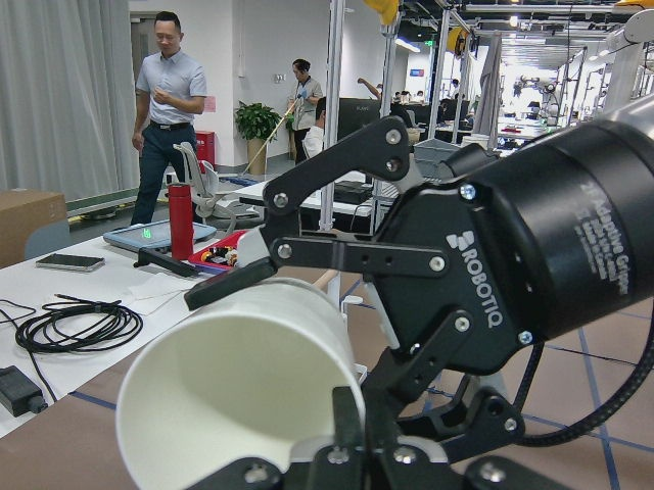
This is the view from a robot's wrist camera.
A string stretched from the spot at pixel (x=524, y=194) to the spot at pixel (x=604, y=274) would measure 3.8 centimetres.
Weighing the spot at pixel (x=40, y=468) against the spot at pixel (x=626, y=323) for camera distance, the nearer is the spot at pixel (x=40, y=468).
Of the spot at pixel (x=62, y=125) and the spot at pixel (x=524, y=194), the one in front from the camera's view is the spot at pixel (x=524, y=194).
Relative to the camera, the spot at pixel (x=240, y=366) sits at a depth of 21.2 centimetres.
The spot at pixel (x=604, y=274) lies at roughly 16.3 centimetres from the camera.
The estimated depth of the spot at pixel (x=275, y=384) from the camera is 21.4 centimetres.
